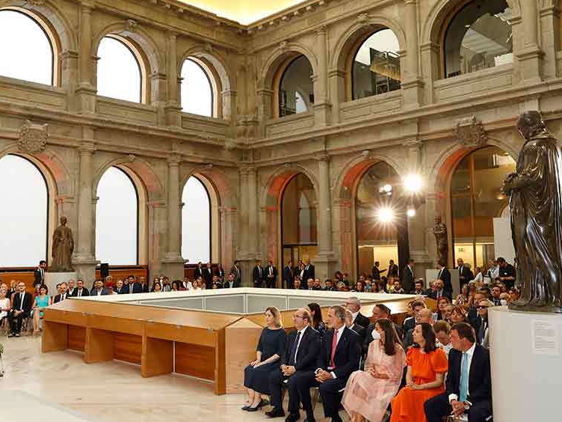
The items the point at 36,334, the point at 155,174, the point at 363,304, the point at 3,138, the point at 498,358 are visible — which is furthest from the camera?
the point at 155,174

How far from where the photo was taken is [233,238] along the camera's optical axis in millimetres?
21654

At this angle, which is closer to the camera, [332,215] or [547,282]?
[547,282]

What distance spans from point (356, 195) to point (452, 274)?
498 cm

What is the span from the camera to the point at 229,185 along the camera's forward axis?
71.1ft

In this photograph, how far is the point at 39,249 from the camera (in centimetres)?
1739

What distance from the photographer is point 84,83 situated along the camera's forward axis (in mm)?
17396

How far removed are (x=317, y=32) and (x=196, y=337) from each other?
1488 cm

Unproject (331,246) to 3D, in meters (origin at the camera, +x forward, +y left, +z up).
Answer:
(19.33, -1.68, -1.20)

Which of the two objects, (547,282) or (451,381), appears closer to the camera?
(547,282)

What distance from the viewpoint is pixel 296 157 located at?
20454 mm

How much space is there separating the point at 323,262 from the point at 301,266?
78 cm

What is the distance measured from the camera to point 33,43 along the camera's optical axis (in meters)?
17.3

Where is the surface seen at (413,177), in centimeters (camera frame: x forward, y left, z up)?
(1712, -390, 98)

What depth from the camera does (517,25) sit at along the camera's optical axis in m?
15.6

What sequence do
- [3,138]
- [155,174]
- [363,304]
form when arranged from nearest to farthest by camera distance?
[363,304] → [3,138] → [155,174]

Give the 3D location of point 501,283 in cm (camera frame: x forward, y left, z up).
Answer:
(1159, -437, -145)

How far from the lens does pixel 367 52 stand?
769 inches

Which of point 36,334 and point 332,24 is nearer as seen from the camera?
point 36,334

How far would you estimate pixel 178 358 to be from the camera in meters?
8.59

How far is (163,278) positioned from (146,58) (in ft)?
27.0

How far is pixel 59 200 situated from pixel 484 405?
15120 mm

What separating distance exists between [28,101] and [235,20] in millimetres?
9097
